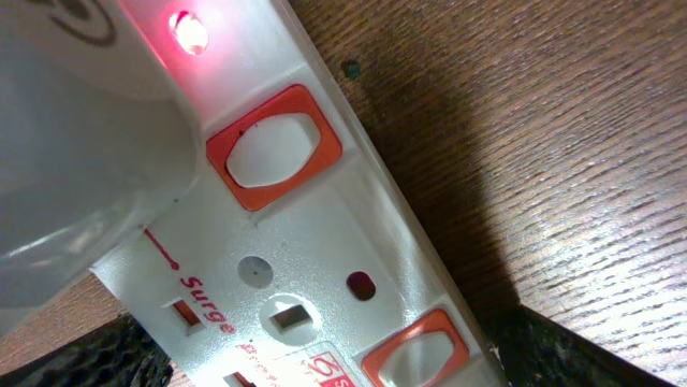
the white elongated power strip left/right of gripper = Left
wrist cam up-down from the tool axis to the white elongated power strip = Up by 1 in
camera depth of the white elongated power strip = 3 in
